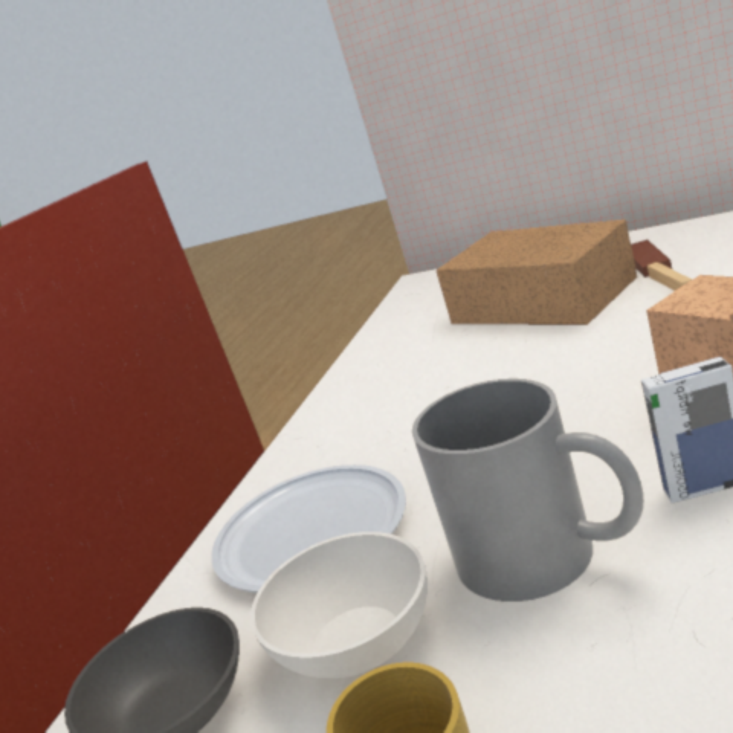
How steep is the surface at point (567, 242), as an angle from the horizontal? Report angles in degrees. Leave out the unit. 0
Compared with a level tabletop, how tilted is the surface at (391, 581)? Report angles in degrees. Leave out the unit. 49
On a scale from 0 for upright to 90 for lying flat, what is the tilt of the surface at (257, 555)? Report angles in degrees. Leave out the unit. 90
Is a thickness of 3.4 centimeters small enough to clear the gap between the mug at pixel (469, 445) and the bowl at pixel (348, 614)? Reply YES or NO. NO
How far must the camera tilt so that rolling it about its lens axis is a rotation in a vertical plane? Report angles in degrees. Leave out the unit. 22
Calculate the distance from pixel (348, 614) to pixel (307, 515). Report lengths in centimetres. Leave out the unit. 12.2
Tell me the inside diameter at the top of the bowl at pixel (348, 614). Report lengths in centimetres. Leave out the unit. 9.2
